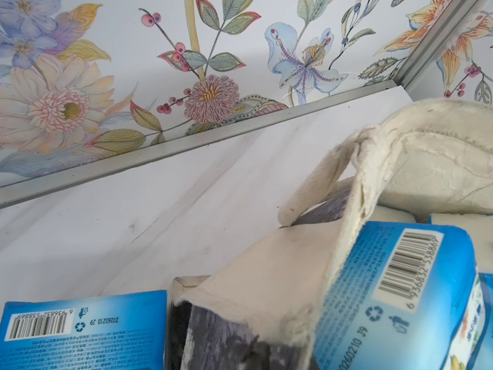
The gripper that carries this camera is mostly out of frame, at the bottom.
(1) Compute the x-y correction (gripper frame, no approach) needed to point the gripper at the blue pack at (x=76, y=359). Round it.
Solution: Shift 17 cm to the left and 12 cm down.
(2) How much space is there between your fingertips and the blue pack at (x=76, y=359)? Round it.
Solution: I'd put it at 23 cm.
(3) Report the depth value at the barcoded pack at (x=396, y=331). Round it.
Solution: Roughly 11 cm from the viewpoint.
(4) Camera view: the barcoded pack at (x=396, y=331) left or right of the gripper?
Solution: The answer is right.
